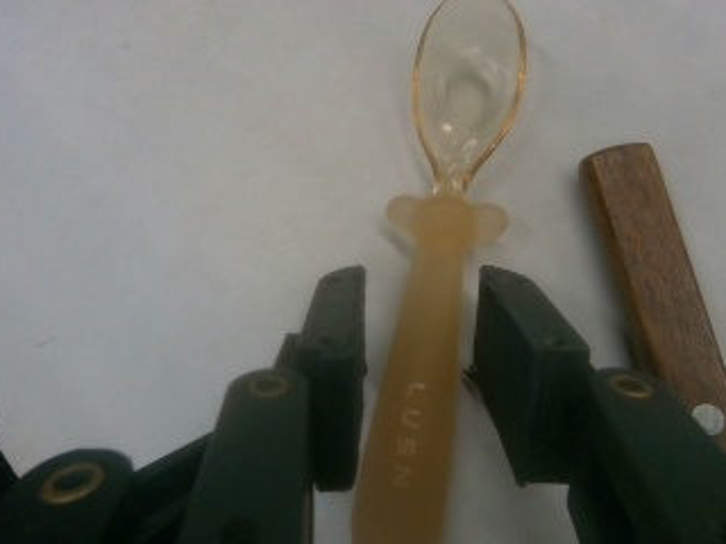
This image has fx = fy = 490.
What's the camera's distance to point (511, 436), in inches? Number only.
3.1
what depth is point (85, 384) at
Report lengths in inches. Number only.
4.7
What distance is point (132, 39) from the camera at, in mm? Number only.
146
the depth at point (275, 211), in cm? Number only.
12.7
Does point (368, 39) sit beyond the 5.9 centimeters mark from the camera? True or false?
true
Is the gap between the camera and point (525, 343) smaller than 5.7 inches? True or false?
true
